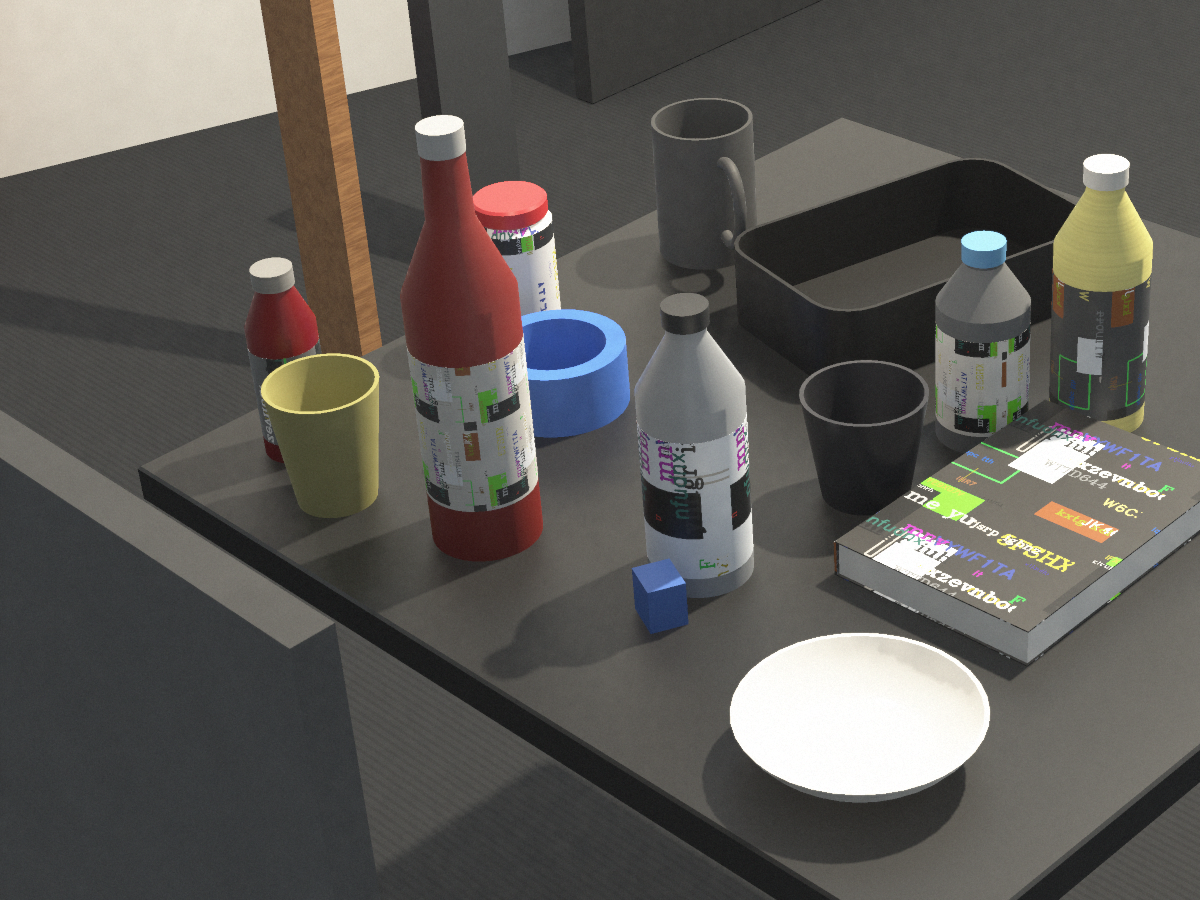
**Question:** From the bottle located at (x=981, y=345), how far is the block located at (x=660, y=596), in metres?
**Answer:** around 0.3 meters

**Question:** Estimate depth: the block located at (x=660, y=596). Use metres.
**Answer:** around 1.5 meters

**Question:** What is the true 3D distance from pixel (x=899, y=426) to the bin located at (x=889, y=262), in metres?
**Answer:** around 0.4 meters

